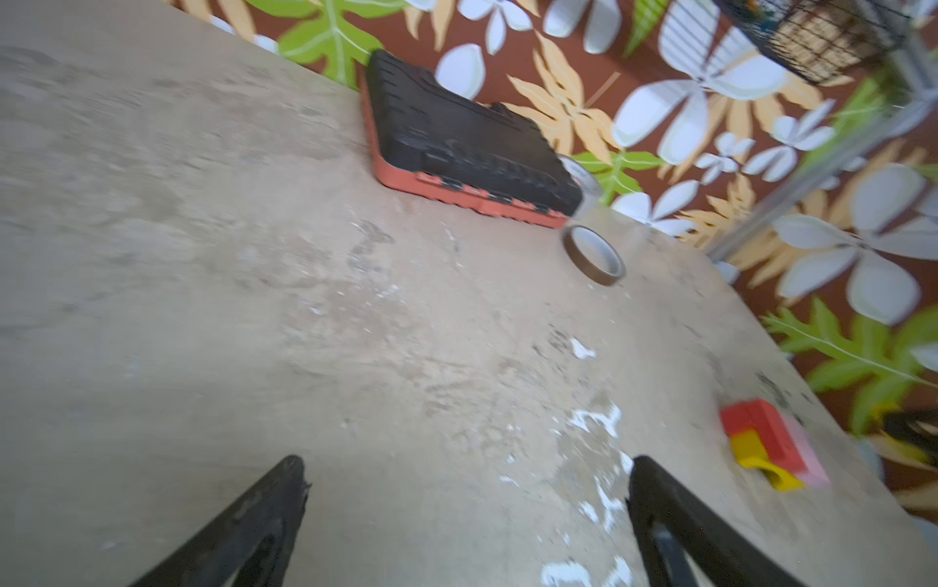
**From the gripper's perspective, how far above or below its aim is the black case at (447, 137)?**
67 mm up in the tool frame.

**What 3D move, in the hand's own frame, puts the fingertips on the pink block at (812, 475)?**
Move 330 mm to the right, 199 mm down and 139 mm forward.

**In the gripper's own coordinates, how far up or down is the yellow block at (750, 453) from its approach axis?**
Move 200 mm down.

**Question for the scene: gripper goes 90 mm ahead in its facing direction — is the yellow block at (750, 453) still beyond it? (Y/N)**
Y

